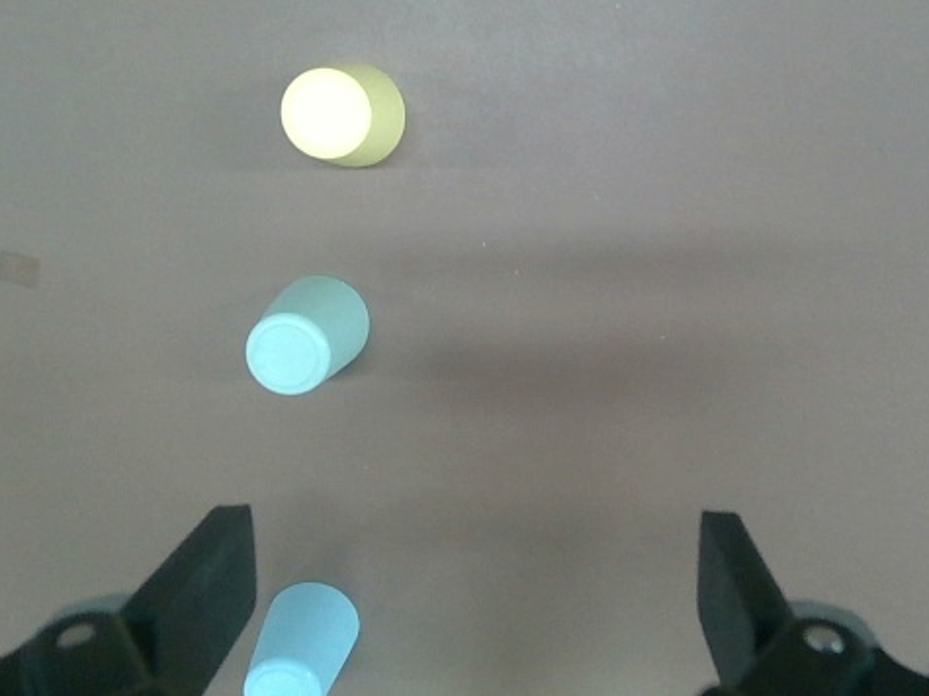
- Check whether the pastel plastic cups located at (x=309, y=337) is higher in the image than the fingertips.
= yes
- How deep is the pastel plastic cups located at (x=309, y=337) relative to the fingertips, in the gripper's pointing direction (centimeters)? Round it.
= 33
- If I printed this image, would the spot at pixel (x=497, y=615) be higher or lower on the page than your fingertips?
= lower
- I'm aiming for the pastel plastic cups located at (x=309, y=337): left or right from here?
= left
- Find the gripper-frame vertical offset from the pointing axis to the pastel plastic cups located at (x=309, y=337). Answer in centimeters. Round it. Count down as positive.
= 3
